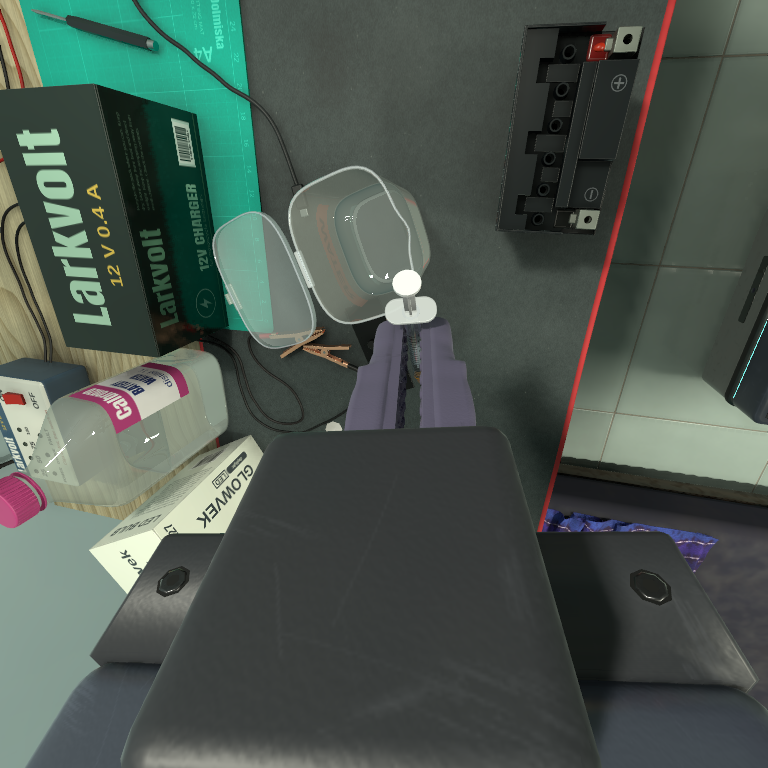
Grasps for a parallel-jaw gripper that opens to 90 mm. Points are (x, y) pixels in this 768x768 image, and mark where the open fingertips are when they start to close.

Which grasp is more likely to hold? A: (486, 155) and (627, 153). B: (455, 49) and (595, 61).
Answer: A

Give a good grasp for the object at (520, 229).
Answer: [[490, 143], [627, 145]]

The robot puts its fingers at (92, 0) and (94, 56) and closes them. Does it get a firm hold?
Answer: Yes

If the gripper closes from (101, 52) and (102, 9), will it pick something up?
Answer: Yes

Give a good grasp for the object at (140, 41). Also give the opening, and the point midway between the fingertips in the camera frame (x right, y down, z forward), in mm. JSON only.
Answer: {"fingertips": [[97, 6], [99, 53]], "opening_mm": 32, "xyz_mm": [-245, -304, 344]}

